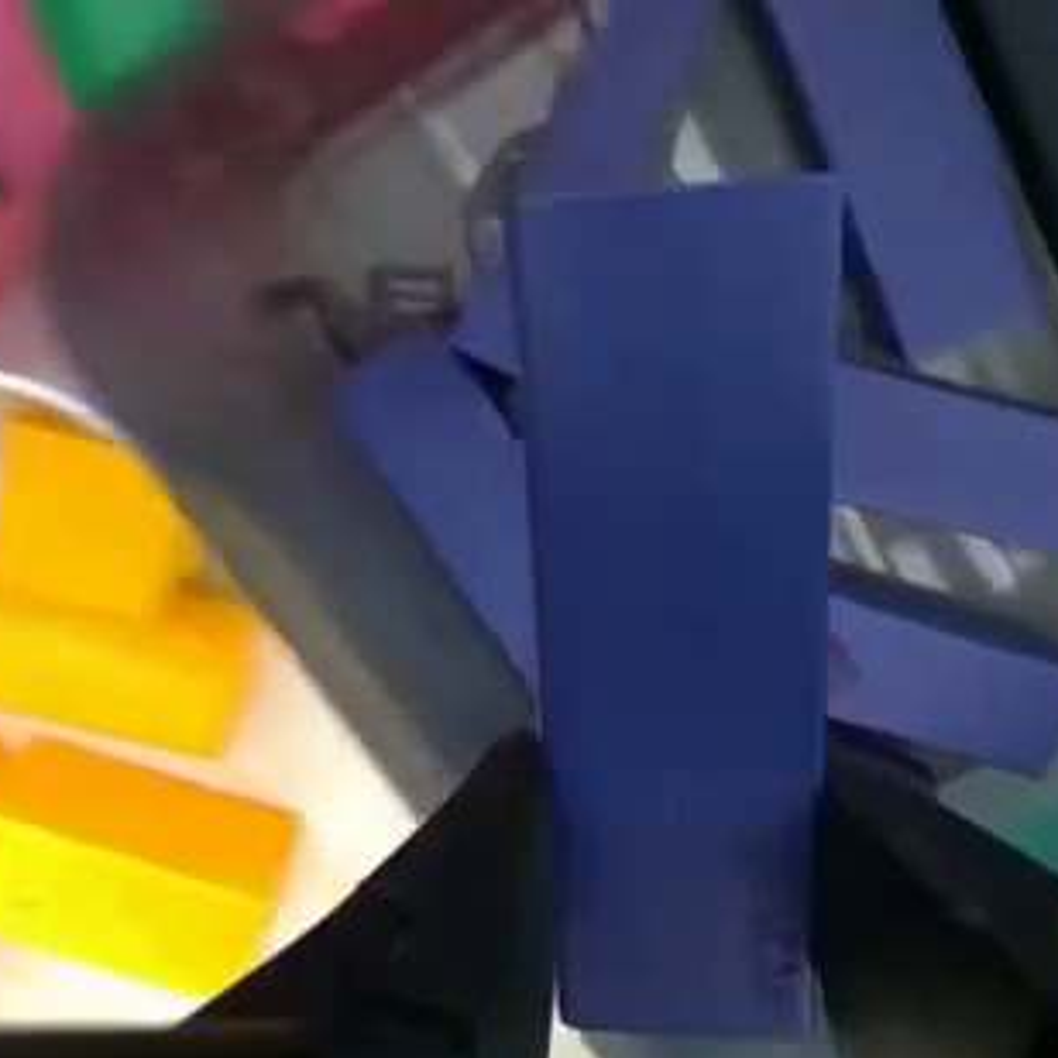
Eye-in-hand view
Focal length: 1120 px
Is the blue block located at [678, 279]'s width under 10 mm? no
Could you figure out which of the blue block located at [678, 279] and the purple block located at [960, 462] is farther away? the purple block
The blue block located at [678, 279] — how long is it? ~72 mm
